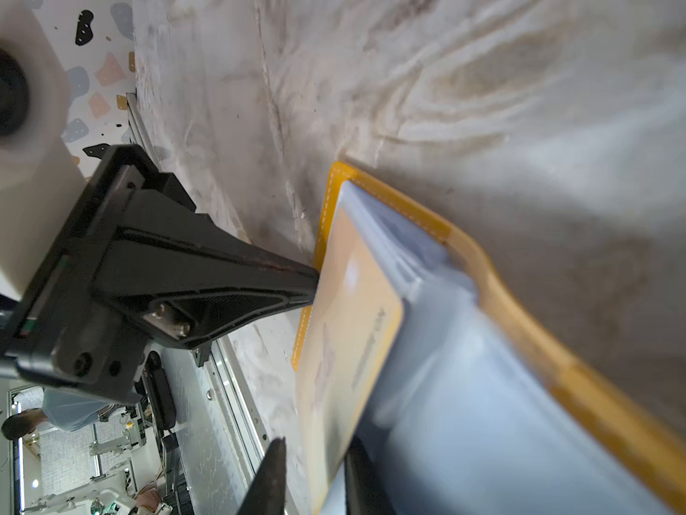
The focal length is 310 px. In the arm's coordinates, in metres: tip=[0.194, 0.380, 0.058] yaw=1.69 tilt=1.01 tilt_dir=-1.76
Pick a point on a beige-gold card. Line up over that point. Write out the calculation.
Beige-gold card: pixel (356, 307)
Where the gripper would land: (324, 447)
Error right in the picture ≈ 0.005 m
Error up in the picture ≈ 0.043 m
Picture right, in the arm's axes = (cos(yaw), sin(yaw)) = (cos(1.69), sin(1.69)) = (-0.119, 0.993)
Picture up, in the arm's axes = (-sin(yaw), cos(yaw)) = (-0.993, -0.119)
Move = error right × picture right + error up × picture up = 0.005 × (-0.119, 0.993) + 0.043 × (-0.993, -0.119) = (-0.043, 0.000) m
Target = tip + move = (0.194, 0.380) + (-0.043, 0.000) = (0.151, 0.380) m
Distance to move = √((-0.043)² + 0.000²) = 0.043 m
Already lined up (within 0.02 m)? 0.043 ≥ 0.02, so no
